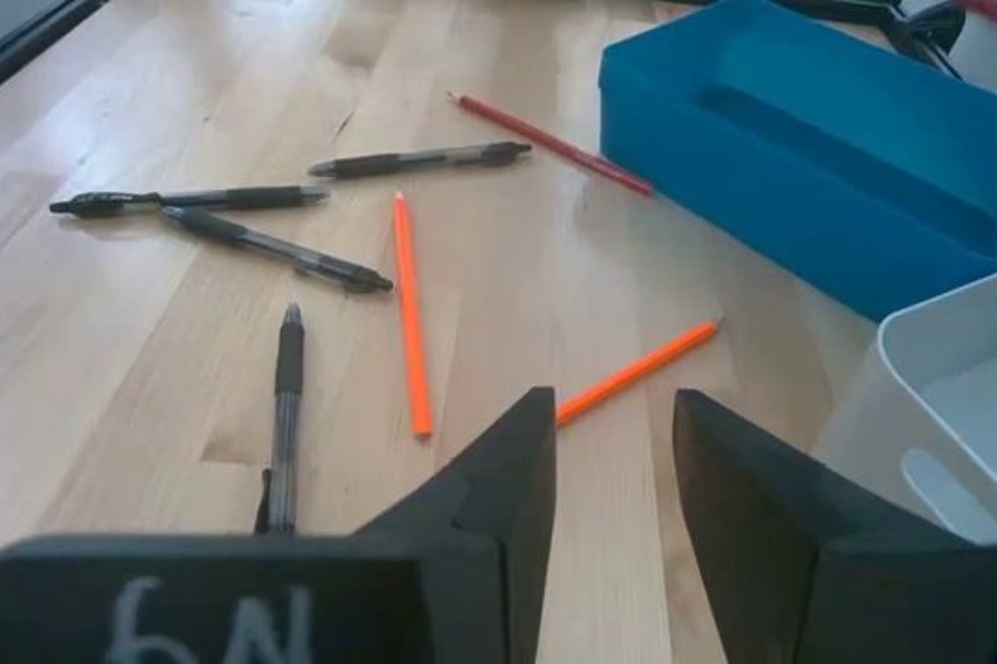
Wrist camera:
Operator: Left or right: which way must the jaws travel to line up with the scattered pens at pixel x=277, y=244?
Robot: left
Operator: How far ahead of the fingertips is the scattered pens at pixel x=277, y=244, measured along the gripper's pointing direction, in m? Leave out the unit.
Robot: 0.219
